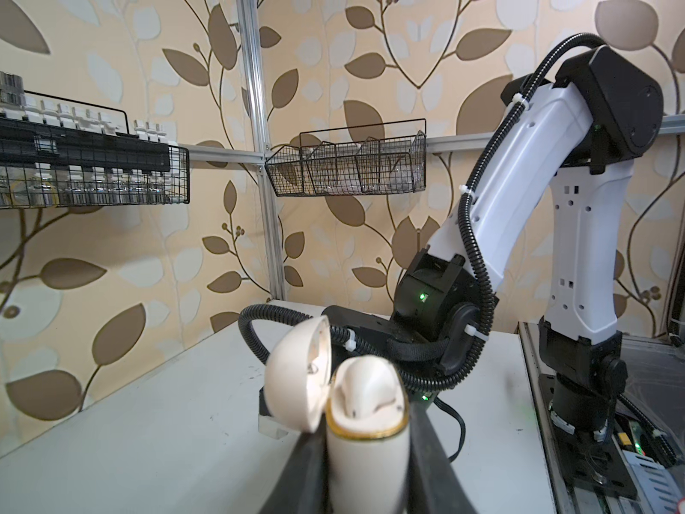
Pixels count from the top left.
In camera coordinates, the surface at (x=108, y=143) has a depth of 42cm.
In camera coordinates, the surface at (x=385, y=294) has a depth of 81cm.
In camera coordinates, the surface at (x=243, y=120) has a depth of 83cm.
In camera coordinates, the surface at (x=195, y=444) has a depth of 43cm.
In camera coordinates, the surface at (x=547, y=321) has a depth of 37cm.
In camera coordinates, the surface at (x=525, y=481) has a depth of 32cm.
